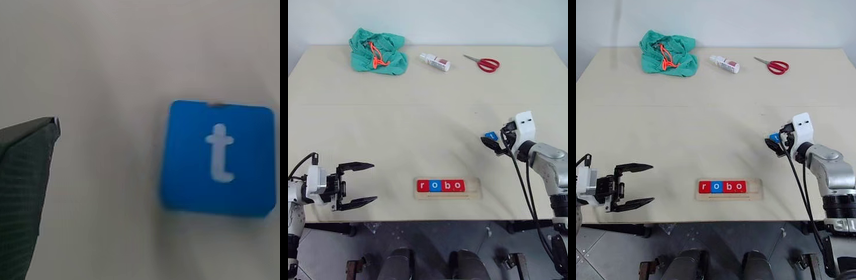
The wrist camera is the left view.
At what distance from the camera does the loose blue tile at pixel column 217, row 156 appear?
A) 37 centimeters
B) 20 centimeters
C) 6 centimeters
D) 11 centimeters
D
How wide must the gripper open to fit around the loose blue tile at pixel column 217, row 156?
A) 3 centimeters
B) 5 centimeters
A
